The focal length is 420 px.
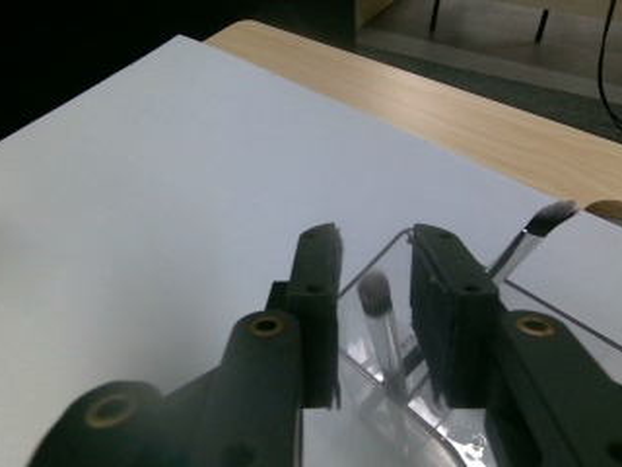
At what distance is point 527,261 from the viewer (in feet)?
0.862

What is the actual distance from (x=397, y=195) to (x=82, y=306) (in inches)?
9.70

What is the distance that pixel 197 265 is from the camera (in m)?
0.318

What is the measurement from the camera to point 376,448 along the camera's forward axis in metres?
0.218

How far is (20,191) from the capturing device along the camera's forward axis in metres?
0.419

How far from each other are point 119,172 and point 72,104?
0.551 feet

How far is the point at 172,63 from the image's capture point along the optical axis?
1.702ft

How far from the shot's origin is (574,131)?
35.6 cm

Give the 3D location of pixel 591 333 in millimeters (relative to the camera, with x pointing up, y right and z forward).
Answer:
(-57, 159, 228)

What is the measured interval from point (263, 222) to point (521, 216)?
0.621 ft

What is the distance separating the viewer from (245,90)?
449mm

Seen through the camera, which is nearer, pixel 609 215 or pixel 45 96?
pixel 609 215

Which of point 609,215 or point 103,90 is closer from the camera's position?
point 609,215

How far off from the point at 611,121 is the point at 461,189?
126.9 centimetres

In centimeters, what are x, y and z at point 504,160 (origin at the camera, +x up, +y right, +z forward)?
(6.2, 16.5, 34.9)

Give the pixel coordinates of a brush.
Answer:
[374,292]

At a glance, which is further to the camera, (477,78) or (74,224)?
(477,78)

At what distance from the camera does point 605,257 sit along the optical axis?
0.253 meters
